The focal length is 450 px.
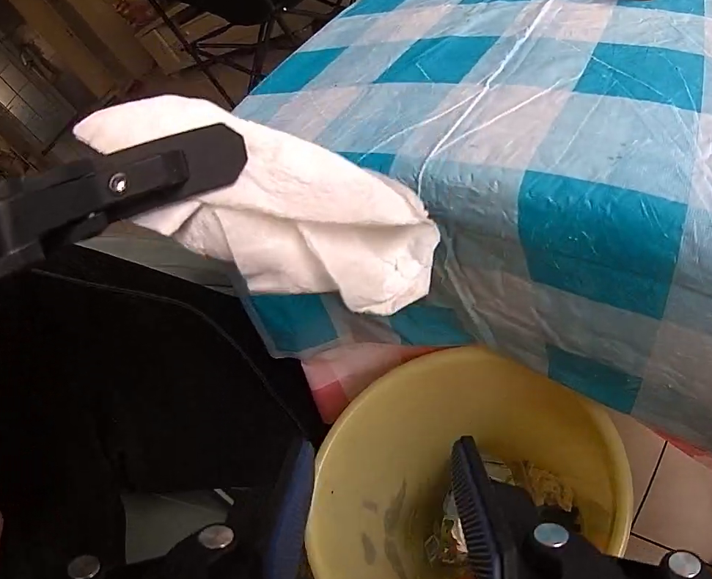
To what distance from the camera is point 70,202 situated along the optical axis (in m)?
0.079

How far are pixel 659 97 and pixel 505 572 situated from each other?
0.559 ft

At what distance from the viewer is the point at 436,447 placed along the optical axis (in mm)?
395

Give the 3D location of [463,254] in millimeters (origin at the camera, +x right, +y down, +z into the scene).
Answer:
(43, -15, 178)

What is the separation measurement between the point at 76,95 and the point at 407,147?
495.7 cm

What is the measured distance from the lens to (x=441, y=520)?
0.412 m

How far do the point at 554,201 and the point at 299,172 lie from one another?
3.07 inches

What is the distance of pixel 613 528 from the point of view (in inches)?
7.63

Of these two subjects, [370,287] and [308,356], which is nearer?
[370,287]

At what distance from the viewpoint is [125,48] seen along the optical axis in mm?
3142

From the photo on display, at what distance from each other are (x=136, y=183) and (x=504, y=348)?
8.20 inches

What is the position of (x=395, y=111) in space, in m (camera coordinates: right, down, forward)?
(0.017, -0.081, 0.194)

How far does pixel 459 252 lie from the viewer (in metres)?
0.177

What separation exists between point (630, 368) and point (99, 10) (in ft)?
14.104

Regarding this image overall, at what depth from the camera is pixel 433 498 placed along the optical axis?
431 mm

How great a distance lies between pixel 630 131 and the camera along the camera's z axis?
0.129 meters

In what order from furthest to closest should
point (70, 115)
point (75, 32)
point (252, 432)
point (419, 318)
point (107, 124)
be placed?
point (70, 115) > point (75, 32) > point (252, 432) > point (419, 318) > point (107, 124)

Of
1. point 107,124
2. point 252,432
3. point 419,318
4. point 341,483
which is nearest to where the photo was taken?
point 107,124

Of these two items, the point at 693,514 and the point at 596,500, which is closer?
the point at 596,500

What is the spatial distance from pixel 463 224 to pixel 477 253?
0.017 m

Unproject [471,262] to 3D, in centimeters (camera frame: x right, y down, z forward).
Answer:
(4.7, -1.2, 18.0)

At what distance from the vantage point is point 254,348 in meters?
0.378

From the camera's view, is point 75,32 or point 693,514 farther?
point 75,32
